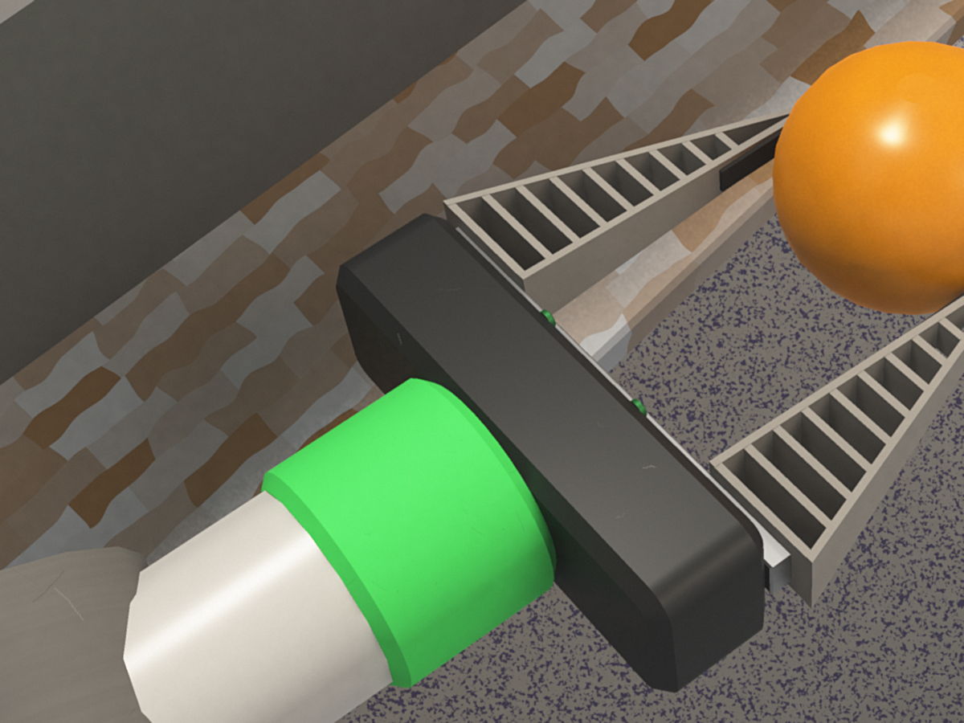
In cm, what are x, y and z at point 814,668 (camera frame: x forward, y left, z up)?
(122.9, -20.9, -19.3)

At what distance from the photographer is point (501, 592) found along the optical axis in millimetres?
429

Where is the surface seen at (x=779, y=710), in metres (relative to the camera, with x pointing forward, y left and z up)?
(1.221, -0.185, -0.218)

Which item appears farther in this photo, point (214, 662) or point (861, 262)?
point (861, 262)

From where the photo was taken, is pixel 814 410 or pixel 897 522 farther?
pixel 897 522

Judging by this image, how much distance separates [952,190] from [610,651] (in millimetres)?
812

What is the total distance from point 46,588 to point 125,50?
0.141 metres

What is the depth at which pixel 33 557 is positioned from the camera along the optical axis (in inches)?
22.19

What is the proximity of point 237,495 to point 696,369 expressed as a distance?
29.58 inches

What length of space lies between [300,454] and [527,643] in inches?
32.09

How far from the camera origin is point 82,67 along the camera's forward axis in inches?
18.34

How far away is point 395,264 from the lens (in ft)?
1.532

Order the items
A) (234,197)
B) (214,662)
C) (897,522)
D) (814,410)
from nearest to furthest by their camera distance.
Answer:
(214,662) → (814,410) → (234,197) → (897,522)

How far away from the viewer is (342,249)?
594mm

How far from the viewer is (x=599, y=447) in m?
0.428

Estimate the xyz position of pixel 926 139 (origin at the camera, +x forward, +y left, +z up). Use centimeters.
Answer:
(45.2, -10.3, 5.1)

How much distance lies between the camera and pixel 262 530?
0.421m

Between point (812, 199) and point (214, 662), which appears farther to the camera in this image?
point (812, 199)

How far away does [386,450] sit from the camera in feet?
1.395

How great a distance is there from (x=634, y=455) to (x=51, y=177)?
17.4 centimetres

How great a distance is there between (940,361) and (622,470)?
82 millimetres

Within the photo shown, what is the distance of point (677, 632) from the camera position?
411 millimetres

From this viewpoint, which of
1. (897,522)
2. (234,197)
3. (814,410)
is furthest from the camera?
(897,522)
